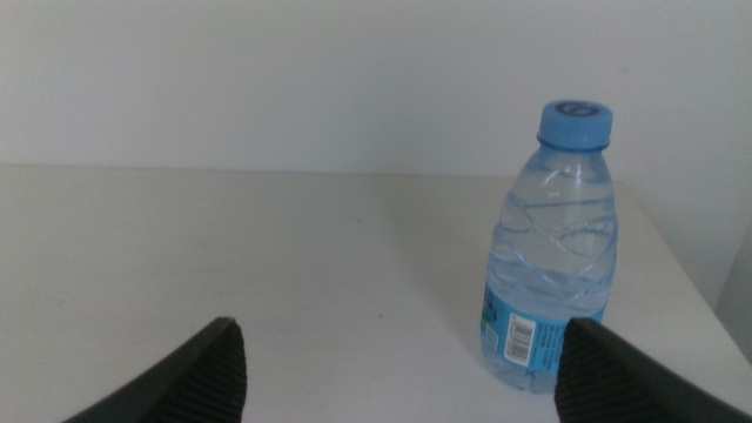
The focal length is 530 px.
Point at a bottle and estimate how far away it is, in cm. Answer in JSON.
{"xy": [552, 270], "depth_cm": 26.3}
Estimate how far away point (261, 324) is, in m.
0.36
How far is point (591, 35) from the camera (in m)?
0.48
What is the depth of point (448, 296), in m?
0.38
